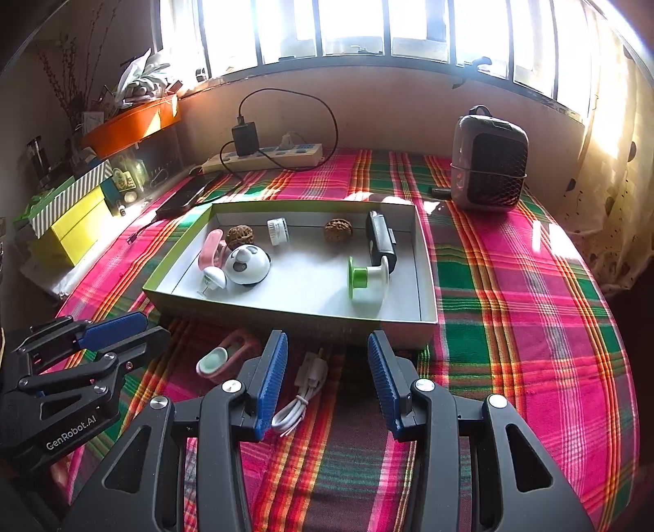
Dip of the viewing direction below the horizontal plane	43 degrees
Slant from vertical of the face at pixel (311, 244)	89 degrees
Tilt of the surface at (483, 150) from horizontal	81 degrees
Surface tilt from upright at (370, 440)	90 degrees
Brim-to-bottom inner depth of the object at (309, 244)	0.034 m
